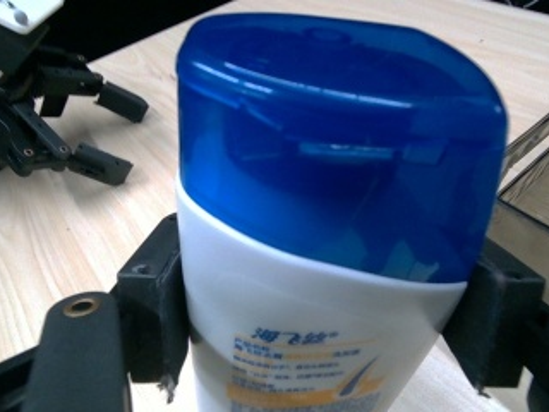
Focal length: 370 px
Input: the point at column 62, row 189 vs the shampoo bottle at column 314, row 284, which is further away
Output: the point at column 62, row 189
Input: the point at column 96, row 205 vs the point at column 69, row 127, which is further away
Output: the point at column 69, row 127
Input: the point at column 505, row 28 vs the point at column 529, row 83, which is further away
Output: the point at column 505, row 28
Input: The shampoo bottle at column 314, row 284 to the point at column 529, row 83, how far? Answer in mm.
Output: 351mm
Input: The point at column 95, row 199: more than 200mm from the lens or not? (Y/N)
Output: Y
